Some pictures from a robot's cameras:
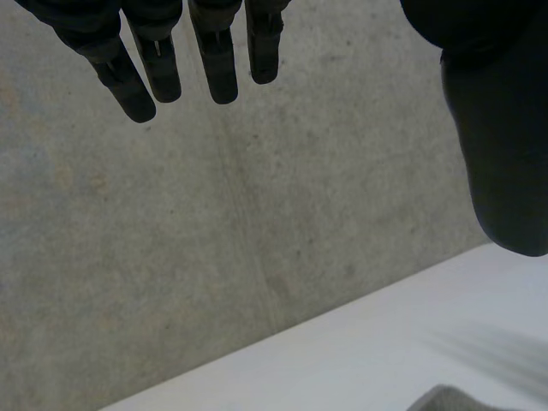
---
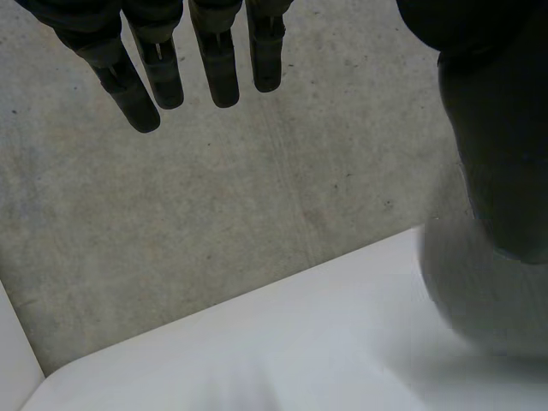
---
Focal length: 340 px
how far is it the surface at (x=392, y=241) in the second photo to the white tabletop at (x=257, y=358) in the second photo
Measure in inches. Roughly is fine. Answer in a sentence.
As the crow flies, the surface at (x=392, y=241) in the second photo to the white tabletop at (x=257, y=358) in the second photo is 17 in.
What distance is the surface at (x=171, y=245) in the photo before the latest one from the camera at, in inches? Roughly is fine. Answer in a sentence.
The camera sees the surface at (x=171, y=245) in the photo before the latest one at a depth of 26 in.
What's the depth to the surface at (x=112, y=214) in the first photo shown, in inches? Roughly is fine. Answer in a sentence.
In camera coordinates, the surface at (x=112, y=214) in the first photo shown has a depth of 25 in.
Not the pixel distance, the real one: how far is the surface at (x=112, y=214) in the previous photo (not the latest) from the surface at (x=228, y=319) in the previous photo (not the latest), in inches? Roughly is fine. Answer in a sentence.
The direct distance between the surface at (x=112, y=214) in the previous photo (not the latest) and the surface at (x=228, y=319) in the previous photo (not the latest) works out to 12 in.
